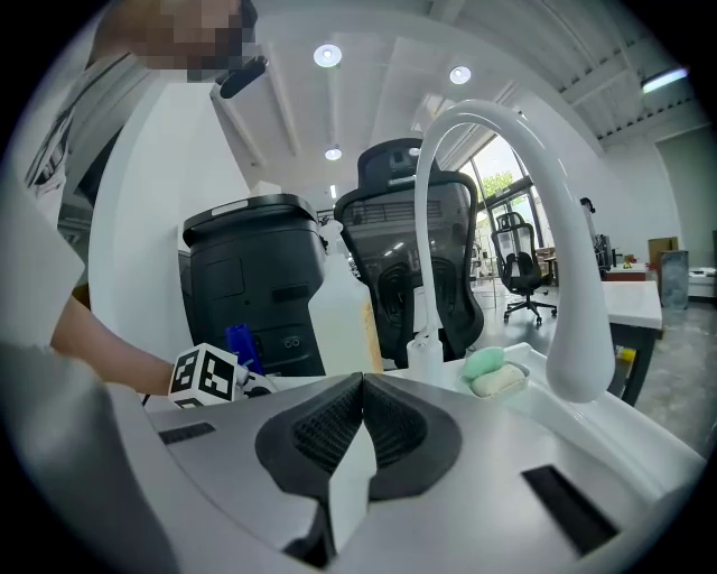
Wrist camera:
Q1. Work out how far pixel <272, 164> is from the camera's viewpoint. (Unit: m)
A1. approximately 5.453 metres

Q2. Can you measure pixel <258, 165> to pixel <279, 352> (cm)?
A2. approximately 810.7 centimetres

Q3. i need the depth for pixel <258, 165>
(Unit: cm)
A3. approximately 533.5 centimetres

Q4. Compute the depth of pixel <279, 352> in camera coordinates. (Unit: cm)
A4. approximately 51.9 centimetres

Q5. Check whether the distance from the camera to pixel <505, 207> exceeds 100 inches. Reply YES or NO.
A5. YES

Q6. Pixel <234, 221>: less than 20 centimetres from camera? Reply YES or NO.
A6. NO

